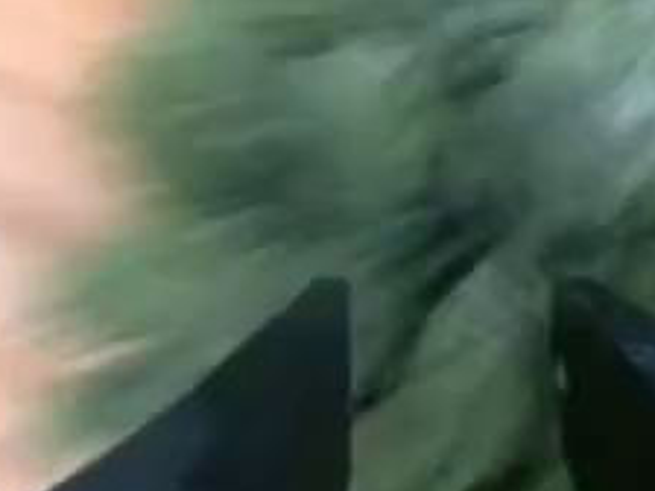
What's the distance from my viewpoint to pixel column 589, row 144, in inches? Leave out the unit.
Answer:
4.7
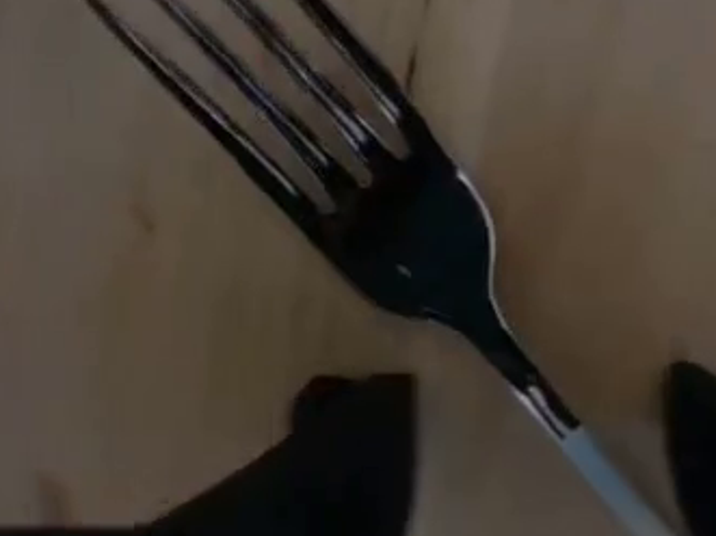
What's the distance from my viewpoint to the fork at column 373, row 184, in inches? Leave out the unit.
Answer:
3.4
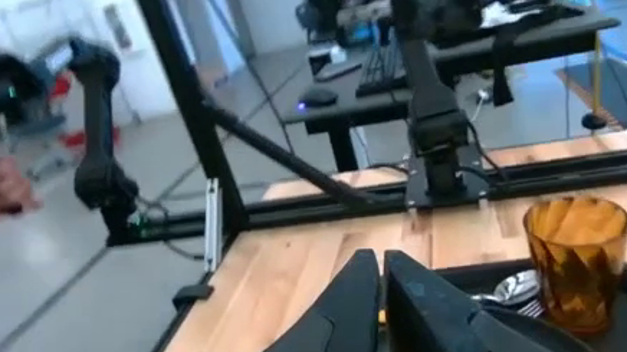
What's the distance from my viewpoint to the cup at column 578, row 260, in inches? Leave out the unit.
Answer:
15.8
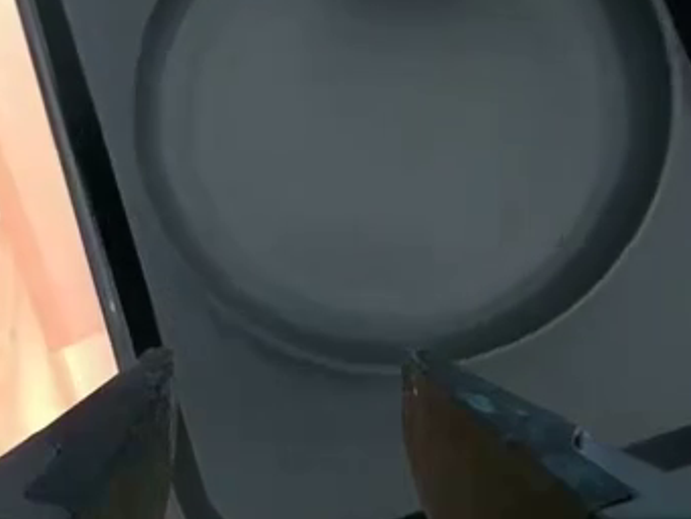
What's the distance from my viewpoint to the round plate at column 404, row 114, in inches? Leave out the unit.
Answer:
14.0
